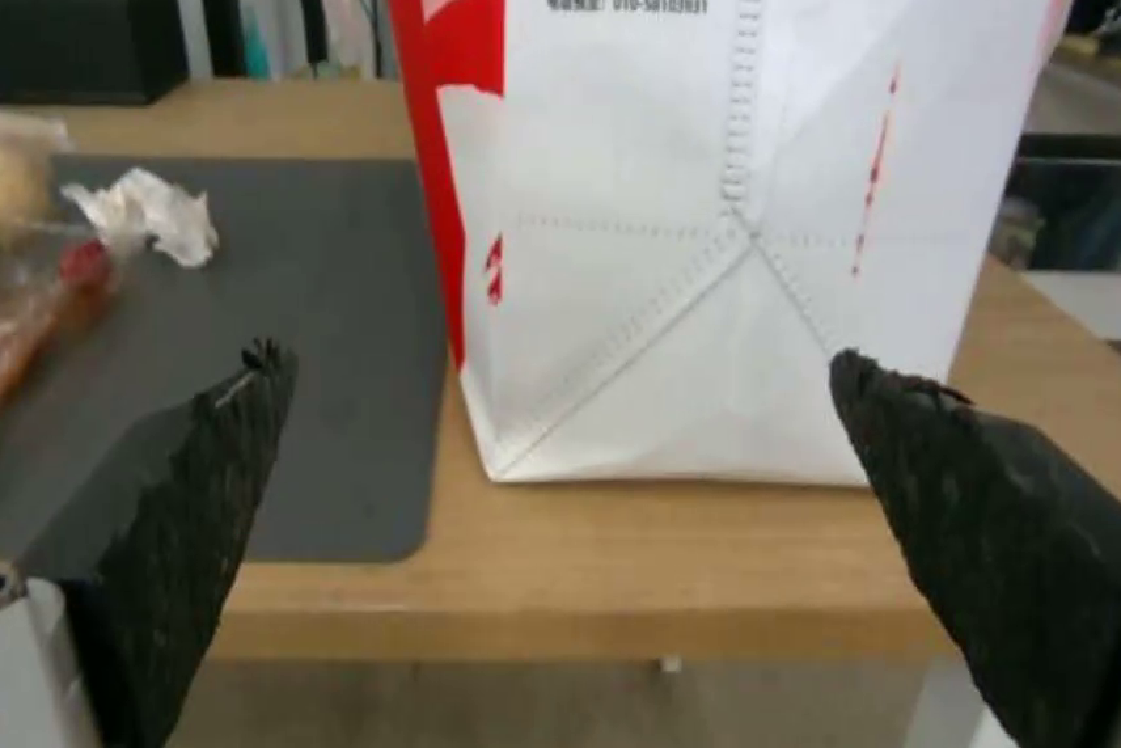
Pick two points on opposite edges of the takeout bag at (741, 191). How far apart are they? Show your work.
Real size ≈ 23.1 cm
Opposite edges: (431, 191), (1002, 191)
Size in the image = 1002 - 431 = 571 px
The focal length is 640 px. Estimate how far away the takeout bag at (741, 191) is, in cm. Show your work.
Depth = focal length × real size / size in the image = 640 × 23.1 / 571 = 25.9 cm
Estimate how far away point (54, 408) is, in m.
0.340
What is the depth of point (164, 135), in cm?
64.5
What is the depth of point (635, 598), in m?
0.252
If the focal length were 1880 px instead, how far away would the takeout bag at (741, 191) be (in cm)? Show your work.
Depth = focal length × real size / size in the image = 1880 × 23.1 / 571 = 76.1 cm
